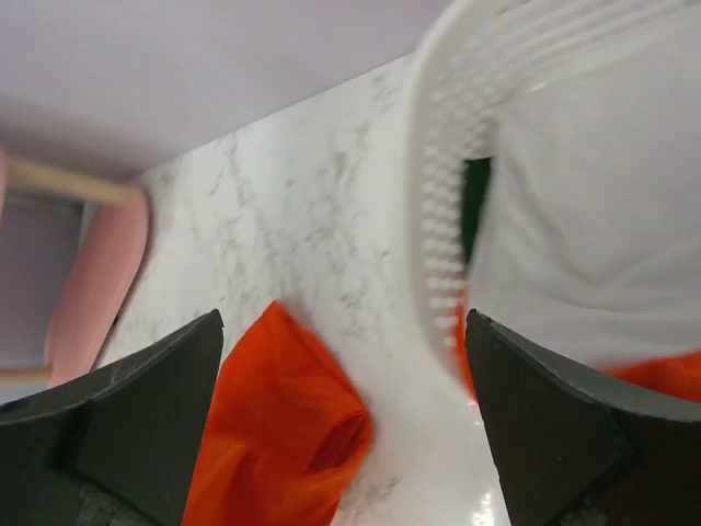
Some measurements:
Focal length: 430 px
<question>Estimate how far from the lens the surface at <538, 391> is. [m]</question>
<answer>~0.094 metres.</answer>
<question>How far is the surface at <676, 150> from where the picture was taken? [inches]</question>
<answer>~8.5 inches.</answer>
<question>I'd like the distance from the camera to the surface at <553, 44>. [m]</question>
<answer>~0.255 metres.</answer>
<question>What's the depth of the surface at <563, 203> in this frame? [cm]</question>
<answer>~24.2 centimetres.</answer>
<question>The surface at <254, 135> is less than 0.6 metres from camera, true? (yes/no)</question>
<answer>Yes.</answer>
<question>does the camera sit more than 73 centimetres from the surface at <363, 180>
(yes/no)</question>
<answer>No.</answer>
